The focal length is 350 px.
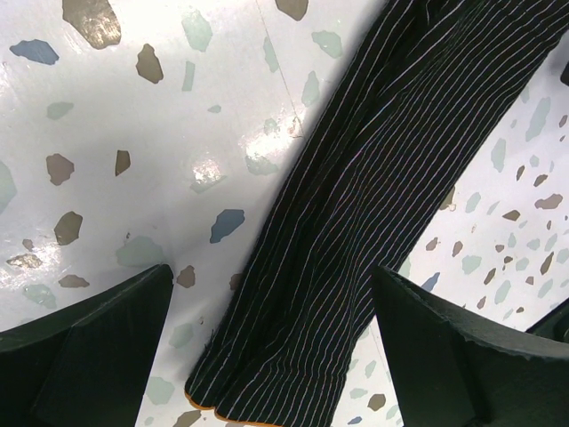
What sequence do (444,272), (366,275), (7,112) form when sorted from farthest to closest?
(444,272) → (366,275) → (7,112)

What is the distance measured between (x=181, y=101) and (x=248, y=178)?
1.61 inches

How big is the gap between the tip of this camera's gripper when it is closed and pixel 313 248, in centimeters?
2.6

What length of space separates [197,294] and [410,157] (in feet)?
0.408

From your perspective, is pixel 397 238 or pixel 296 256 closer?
pixel 296 256

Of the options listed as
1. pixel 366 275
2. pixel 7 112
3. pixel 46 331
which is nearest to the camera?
pixel 46 331

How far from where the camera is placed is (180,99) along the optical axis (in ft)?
0.426

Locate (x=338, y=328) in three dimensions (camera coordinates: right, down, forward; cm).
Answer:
(2.6, 6.0, 18.6)

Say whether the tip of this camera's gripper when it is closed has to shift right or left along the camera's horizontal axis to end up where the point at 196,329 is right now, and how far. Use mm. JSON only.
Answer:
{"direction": "left", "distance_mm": 37}

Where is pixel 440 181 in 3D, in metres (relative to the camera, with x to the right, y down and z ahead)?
(0.083, -0.019, 0.190)

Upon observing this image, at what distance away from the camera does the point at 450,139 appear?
182 mm

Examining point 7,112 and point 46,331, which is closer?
point 46,331

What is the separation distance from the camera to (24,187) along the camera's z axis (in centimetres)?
11.9

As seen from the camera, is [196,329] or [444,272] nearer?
[196,329]

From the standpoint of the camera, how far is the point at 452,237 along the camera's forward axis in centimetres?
22.0

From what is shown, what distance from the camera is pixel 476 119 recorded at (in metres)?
0.185

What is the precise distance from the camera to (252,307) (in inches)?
6.58

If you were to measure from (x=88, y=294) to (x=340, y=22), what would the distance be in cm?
15.3

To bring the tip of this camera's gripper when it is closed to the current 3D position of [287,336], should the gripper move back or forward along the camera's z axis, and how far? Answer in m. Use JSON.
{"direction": "forward", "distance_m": 0.024}

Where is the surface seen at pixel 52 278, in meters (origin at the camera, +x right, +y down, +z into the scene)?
(-0.092, 0.024, 0.133)

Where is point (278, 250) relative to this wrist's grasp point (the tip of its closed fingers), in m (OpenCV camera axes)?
(0.003, -0.008, 0.015)

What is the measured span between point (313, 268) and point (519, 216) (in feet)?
0.558

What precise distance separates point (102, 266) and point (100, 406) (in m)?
0.062

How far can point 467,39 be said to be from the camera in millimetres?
166

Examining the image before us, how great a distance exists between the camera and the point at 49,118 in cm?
11.6

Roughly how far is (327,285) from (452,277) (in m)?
0.111

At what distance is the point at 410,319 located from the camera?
10.3 cm
